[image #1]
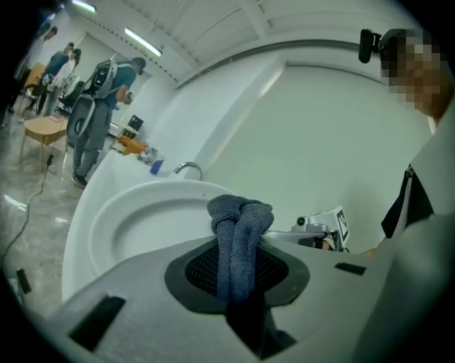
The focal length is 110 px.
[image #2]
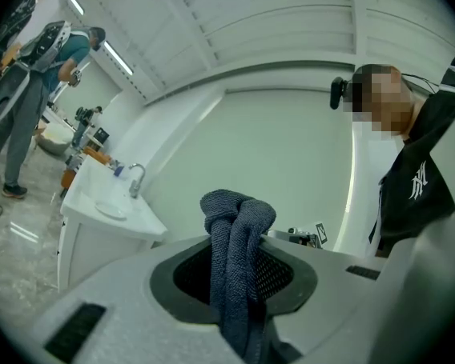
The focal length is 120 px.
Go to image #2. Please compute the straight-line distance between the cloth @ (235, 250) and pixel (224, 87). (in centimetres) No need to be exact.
218cm

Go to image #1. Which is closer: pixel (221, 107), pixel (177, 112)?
pixel (221, 107)

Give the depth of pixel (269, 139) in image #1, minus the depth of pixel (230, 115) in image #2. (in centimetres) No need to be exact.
-59cm

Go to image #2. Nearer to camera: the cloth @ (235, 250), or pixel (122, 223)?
the cloth @ (235, 250)

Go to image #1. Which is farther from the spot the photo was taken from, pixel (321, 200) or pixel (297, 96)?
pixel (297, 96)

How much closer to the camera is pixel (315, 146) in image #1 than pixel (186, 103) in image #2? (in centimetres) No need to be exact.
111cm

